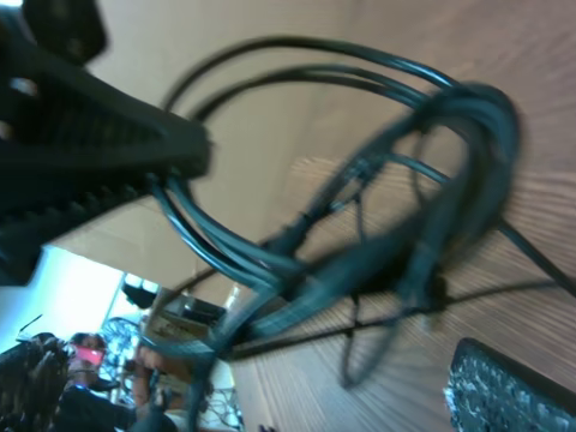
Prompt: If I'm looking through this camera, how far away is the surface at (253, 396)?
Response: 583 mm

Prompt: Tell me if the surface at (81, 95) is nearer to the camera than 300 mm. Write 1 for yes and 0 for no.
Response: 1

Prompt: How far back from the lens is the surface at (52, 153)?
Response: 111 mm

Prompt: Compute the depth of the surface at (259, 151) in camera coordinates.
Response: 845 mm

